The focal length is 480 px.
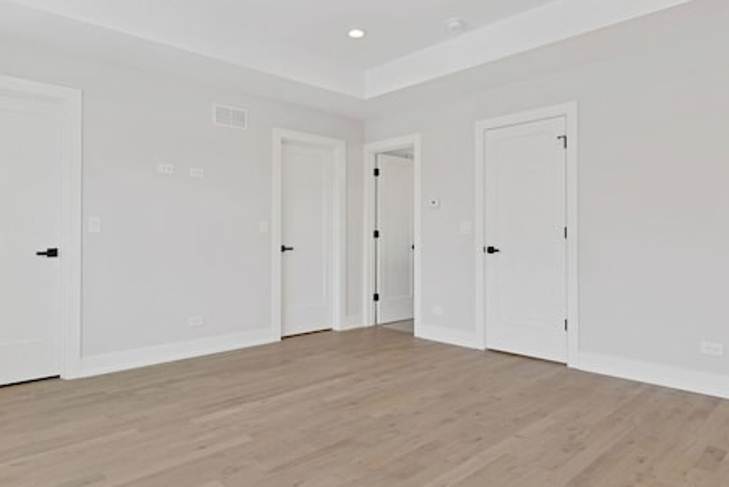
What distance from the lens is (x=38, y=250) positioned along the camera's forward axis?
3.80 metres

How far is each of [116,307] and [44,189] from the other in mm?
1114

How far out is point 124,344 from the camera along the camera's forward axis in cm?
417

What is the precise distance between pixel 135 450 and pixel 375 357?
7.88 feet

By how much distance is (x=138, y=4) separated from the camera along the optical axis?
11.5 feet

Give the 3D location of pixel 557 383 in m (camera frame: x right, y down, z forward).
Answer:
(1.52, 1.10, 3.82)

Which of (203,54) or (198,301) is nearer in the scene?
(203,54)

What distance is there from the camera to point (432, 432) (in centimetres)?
286

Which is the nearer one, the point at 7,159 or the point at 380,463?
the point at 380,463

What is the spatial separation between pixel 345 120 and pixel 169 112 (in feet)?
7.10

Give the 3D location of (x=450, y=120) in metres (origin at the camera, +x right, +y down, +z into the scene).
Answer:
(0.93, -1.33, 5.23)

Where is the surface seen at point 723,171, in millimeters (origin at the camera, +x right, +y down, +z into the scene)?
(2593, -523, 3518)

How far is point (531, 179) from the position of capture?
461 centimetres

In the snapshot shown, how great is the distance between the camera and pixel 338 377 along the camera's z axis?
395 centimetres

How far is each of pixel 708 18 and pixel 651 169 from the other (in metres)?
1.09

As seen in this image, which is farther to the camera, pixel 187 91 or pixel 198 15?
pixel 187 91

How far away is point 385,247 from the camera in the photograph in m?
6.35

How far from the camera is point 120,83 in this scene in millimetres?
4135

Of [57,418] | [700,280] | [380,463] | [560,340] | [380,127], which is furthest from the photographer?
[380,127]

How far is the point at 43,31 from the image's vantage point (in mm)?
3444

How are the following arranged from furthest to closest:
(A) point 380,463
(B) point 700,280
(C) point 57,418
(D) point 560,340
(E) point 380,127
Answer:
(E) point 380,127
(D) point 560,340
(B) point 700,280
(C) point 57,418
(A) point 380,463

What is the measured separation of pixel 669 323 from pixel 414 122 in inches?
128

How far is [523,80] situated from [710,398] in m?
3.03
